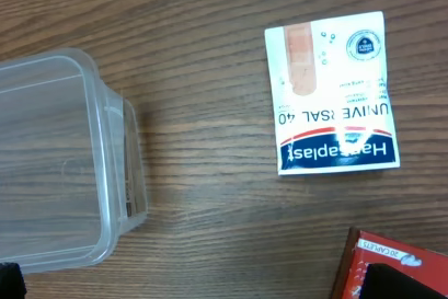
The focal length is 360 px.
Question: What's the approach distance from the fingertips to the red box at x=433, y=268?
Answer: 0.103 meters ahead.

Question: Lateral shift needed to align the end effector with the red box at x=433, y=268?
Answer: That's 0.157 meters right.

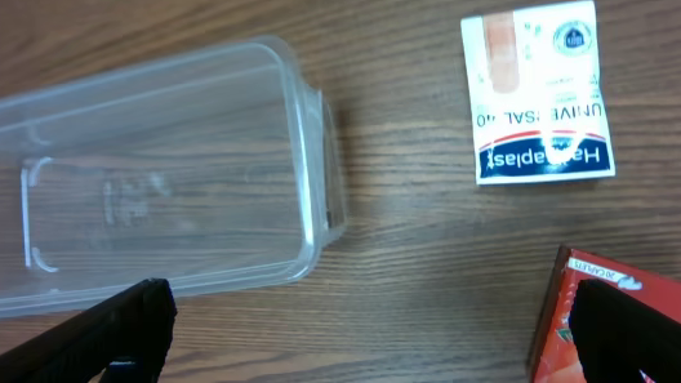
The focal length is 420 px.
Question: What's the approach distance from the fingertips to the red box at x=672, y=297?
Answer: 0.105 meters ahead.

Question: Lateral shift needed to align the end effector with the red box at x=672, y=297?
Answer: That's 0.170 meters right.

